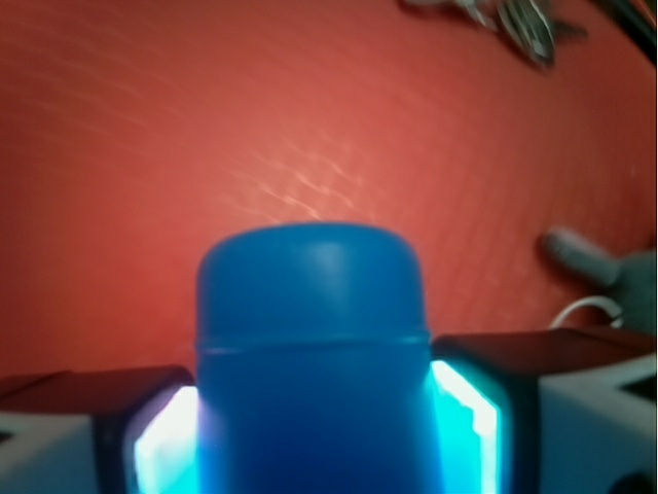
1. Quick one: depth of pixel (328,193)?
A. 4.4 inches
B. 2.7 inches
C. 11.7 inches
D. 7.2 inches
A
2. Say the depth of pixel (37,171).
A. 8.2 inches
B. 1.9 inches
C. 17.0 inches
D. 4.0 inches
D
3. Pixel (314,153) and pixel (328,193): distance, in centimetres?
1.4 centimetres.
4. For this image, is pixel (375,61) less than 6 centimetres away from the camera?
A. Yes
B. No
B
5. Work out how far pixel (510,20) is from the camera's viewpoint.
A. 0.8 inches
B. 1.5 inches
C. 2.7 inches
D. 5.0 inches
D
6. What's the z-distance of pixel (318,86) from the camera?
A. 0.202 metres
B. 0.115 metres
B
